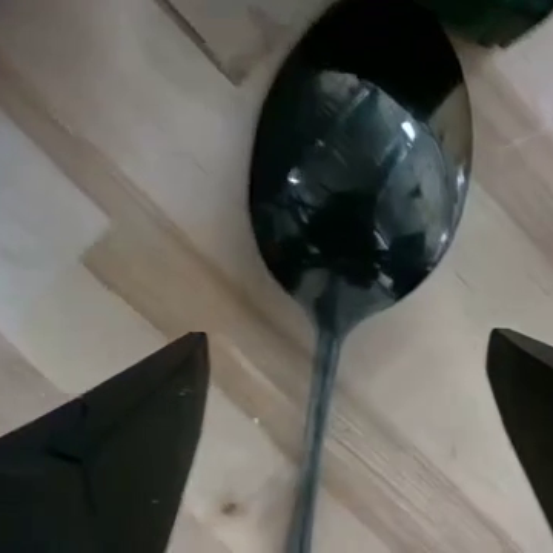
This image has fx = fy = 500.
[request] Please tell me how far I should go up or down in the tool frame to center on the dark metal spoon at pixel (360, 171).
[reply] Up 4 centimeters.
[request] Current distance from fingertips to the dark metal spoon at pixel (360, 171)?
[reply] About 4 centimeters.
